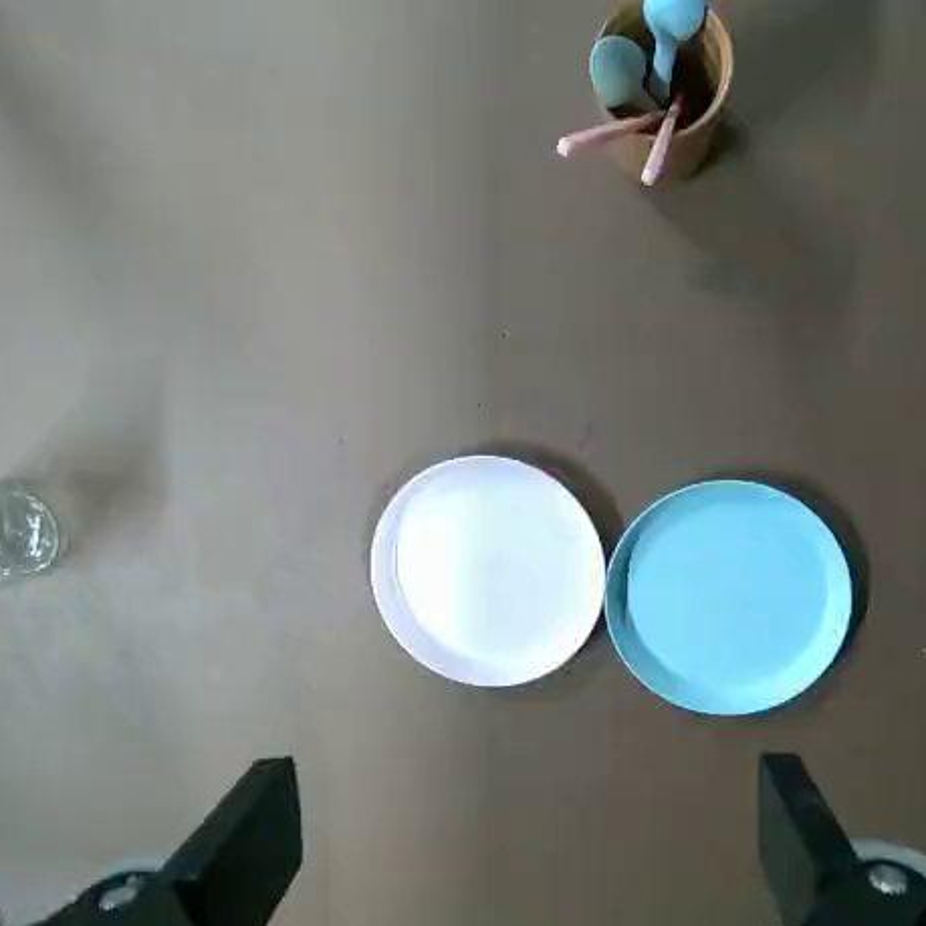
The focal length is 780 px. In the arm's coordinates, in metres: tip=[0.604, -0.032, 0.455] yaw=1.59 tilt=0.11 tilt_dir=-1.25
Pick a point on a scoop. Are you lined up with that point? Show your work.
Scoop: pixel (684, 29)
Going straight down, the gripper lands at: (631, 471)
Gap right in the picture ~ 0.035 m
Gap up in the picture ~ 0.262 m
Picture right, in the arm's axes = (cos(yaw), sin(yaw)) = (cos(1.59), sin(1.59)) = (-0.019, 1.000)
Picture up, in the arm's axes = (-sin(yaw), cos(yaw)) = (-1.000, -0.019)
Move = gap right * picture right + gap up * picture up = 0.035 * (-0.019, 1.000) + 0.262 * (-1.000, -0.019) = (-0.263, 0.030) m
Target = tip + move = (0.604, -0.032) + (-0.263, 0.030) = (0.341, -0.002) m
Distance to move = sqrt((-0.263)**2 + 0.030**2) = 0.265 m
Lined up (within 0.02 m)? 0.265 >= 0.02, so no
